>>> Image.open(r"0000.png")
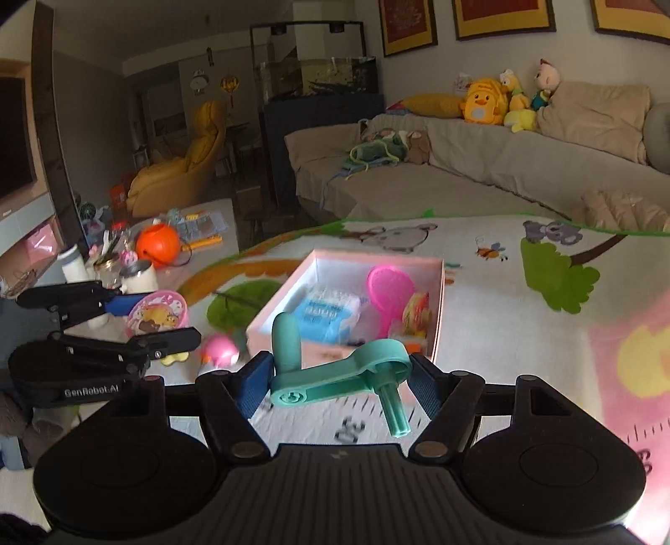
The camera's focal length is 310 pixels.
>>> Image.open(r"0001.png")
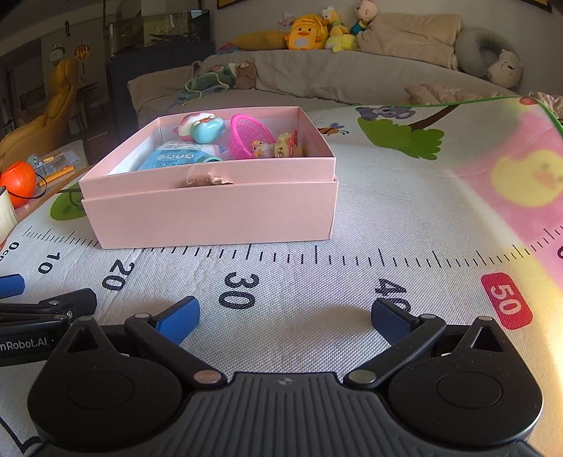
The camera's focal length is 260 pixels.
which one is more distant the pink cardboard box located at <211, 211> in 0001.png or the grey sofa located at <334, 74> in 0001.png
the grey sofa
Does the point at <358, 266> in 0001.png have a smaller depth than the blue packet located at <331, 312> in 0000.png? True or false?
true
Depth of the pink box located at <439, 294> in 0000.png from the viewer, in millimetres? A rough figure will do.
358 millimetres
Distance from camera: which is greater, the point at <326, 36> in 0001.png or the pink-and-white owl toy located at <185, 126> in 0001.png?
the point at <326, 36> in 0001.png
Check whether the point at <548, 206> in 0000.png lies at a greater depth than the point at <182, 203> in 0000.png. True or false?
false
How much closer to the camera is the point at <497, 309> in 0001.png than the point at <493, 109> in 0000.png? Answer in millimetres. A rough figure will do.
1067 millimetres
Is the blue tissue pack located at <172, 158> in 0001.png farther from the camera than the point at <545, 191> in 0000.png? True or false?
false
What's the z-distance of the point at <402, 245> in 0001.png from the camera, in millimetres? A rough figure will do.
202 millimetres
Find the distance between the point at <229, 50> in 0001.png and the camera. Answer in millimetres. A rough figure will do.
1553 millimetres
